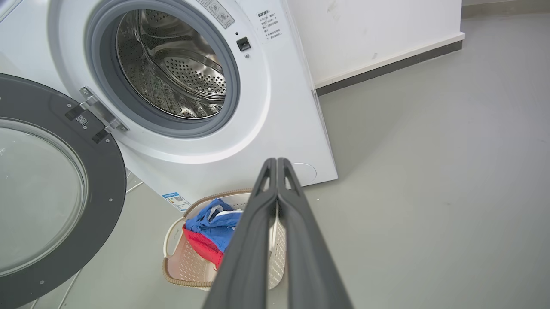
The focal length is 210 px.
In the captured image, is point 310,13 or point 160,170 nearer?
point 160,170

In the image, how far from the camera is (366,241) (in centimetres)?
52.5

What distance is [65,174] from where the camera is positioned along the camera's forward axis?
17.97 inches

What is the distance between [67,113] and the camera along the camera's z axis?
465 mm

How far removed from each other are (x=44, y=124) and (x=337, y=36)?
1003 millimetres

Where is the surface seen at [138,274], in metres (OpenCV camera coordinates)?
(-0.474, 0.434, 0.735)

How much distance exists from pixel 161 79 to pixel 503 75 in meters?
1.26

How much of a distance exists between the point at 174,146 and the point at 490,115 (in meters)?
0.96

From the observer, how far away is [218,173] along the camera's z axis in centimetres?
65.0

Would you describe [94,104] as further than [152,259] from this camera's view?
No

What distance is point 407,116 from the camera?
2.502 ft

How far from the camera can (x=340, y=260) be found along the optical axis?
1.702 feet

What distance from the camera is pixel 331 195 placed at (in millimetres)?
658

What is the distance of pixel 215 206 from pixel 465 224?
60.4 cm

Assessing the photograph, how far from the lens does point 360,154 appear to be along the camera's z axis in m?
0.73

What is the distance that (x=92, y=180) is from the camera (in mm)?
496

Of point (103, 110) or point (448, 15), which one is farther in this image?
point (448, 15)

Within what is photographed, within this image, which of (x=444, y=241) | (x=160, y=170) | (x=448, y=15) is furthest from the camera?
(x=448, y=15)

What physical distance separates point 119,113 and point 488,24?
155.9 cm

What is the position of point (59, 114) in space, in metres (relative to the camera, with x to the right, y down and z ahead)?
(-0.468, -0.082, 0.452)

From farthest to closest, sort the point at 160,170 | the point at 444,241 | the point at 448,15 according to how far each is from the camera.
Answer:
the point at 448,15
the point at 160,170
the point at 444,241

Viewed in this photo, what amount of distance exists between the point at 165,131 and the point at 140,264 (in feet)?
1.76

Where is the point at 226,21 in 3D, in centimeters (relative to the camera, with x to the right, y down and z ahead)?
(-8.5, -24.3, 39.1)
